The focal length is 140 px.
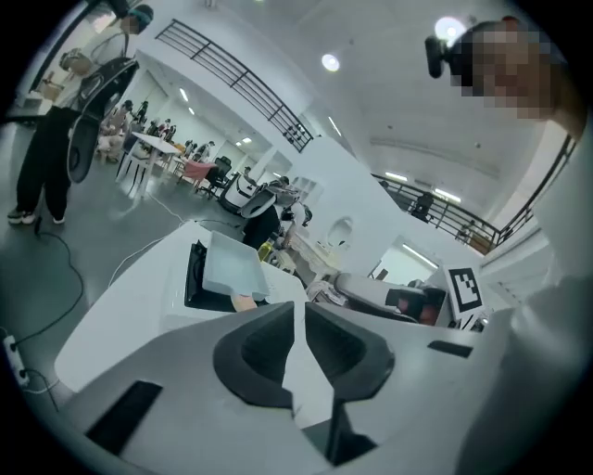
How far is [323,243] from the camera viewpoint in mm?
2464

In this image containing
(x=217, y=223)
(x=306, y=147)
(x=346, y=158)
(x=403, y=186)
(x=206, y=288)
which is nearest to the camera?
(x=206, y=288)

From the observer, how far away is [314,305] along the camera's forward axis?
0.322ft

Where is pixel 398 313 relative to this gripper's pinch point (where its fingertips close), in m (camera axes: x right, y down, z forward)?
(0.091, 0.023, 0.001)

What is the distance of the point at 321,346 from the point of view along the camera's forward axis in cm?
8.6

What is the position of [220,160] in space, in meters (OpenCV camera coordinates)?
(-1.962, -1.925, 3.018)

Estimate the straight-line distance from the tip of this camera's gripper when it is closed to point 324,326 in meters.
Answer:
0.03

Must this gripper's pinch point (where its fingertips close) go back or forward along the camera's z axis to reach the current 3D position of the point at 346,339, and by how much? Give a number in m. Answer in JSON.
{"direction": "back", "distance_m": 0.044}

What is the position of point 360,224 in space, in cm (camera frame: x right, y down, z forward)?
(102.3, -18.6, 219.4)

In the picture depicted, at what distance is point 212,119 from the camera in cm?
326.4

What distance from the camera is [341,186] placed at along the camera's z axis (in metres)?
2.64

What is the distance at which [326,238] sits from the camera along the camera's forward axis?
8.095 ft

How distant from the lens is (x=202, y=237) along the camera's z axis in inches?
20.45

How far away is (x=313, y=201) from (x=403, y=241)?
284.8 centimetres

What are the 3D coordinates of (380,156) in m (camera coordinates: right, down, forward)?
(3.463, -3.400, 4.994)

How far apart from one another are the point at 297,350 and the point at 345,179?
114.01 inches

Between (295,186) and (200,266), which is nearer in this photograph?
(200,266)

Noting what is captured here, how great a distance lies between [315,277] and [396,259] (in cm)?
293.8

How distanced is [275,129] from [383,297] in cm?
471.0

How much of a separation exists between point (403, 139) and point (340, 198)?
401.5cm

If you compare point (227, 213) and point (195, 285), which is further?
point (227, 213)

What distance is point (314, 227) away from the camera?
2.70 metres

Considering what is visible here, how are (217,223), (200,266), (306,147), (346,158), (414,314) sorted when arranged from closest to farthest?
(414,314) < (200,266) < (217,223) < (346,158) < (306,147)

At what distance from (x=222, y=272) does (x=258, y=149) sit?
5140 millimetres

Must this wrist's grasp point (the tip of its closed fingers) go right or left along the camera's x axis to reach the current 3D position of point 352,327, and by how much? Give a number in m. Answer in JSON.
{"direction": "right", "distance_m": 0.022}

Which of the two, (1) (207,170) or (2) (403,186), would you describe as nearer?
(1) (207,170)

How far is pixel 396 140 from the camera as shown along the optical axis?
3.85 m
